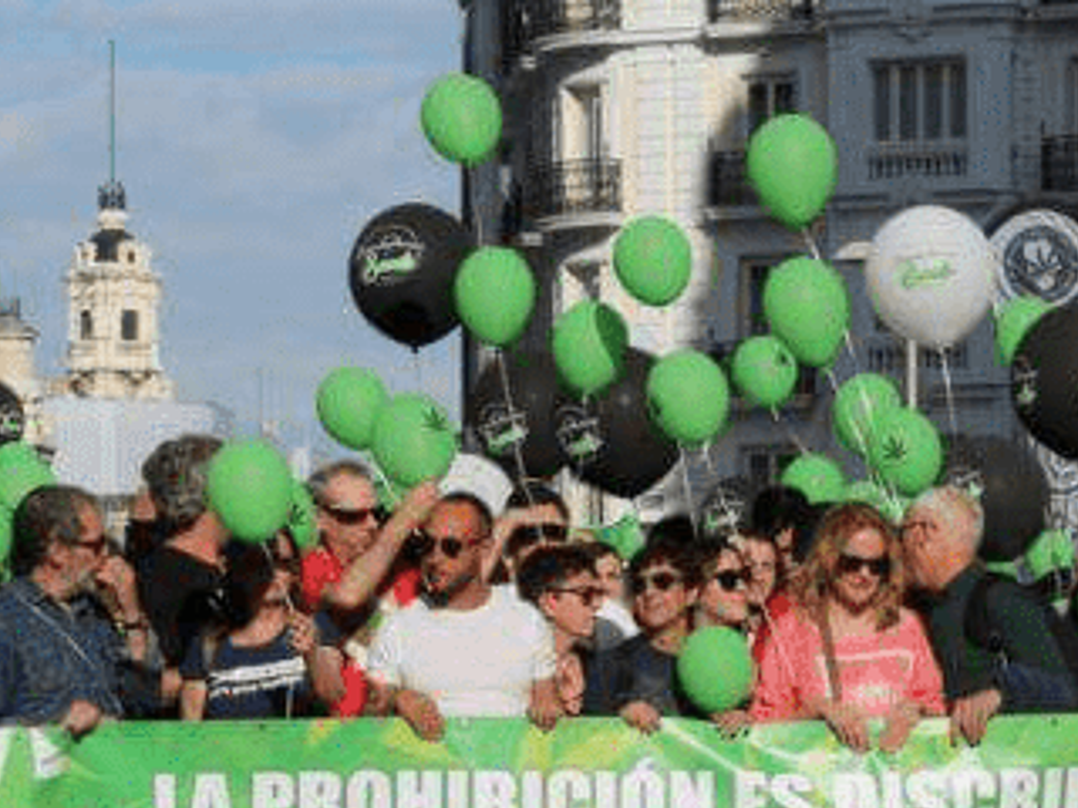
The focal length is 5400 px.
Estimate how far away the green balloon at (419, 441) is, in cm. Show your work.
Edges: (405, 393), (405, 489)
Real size: about 31.8 cm
Size in pixels = 489 - 393 = 96 px
Depth = focal length * real size / size in pixels = 5400 * 31.8 / 96 = 1788.8 cm
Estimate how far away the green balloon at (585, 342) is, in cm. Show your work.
Edges: (588, 300), (588, 395)
Real size: about 33.1 cm
Size in pixels = 395 - 300 = 95 px
Depth = focal length * real size / size in pixels = 5400 * 33.1 / 95 = 1881.5 cm
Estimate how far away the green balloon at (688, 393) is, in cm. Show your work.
Edges: (688, 348), (689, 450)
Real size: about 33.0 cm
Size in pixels = sqrt((689 - 688)^2 + (450 - 348)^2) = 102 px
Depth = focal length * real size / size in pixels = 5400 * 33.0 / 102 = 1747.1 cm
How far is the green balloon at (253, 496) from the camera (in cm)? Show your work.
Edges: (253, 438), (253, 542)
Real size: about 28.6 cm
Size in pixels = 542 - 438 = 104 px
Depth = focal length * real size / size in pixels = 5400 * 28.6 / 104 = 1485.0 cm
